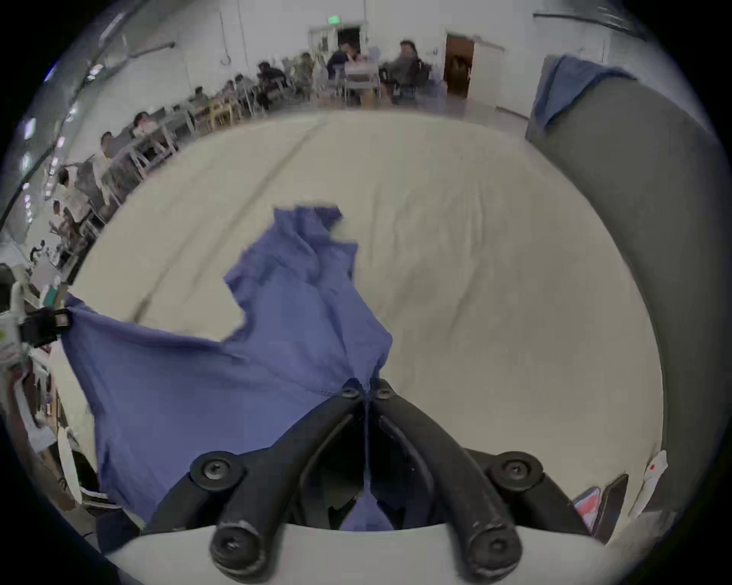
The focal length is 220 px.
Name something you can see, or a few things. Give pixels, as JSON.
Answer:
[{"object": "grey upright panel", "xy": [633, 237]}]

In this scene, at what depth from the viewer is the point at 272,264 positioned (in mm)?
201

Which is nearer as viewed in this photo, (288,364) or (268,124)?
(288,364)

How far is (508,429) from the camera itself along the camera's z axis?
167 millimetres

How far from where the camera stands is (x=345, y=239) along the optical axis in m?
0.302

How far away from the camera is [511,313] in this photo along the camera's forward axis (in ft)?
0.777

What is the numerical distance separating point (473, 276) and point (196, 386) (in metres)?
0.336

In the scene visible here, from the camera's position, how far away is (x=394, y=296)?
0.254m

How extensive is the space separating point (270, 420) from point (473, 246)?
32.7 cm

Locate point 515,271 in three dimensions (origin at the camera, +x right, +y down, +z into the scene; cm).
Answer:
(22.0, -3.1, 27.0)

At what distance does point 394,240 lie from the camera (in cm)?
30.1

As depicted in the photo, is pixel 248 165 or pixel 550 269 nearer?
pixel 550 269

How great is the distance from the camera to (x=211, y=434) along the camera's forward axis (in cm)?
12.4

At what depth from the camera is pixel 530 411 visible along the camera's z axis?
173mm

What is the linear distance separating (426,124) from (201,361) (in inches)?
36.39

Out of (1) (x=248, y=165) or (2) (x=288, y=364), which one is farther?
(1) (x=248, y=165)

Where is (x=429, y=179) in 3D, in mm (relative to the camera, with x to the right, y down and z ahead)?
(130, -228, 389)

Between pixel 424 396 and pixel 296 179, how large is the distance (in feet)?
1.459
